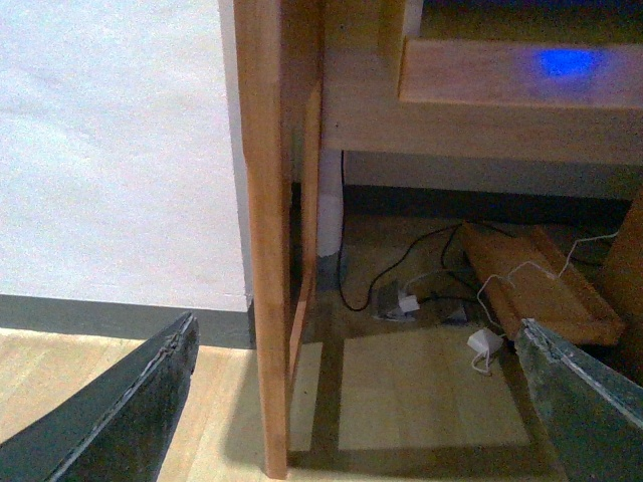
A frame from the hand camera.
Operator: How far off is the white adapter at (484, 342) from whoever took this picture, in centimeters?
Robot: 96.0 cm.
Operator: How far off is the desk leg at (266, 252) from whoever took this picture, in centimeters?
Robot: 42.5 cm.
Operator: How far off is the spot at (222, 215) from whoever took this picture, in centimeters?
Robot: 72.3 cm.
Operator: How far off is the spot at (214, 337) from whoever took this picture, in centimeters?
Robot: 87.8 cm.
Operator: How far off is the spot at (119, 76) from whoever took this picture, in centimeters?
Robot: 60.9 cm.
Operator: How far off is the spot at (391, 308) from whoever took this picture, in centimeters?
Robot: 107.3 cm.
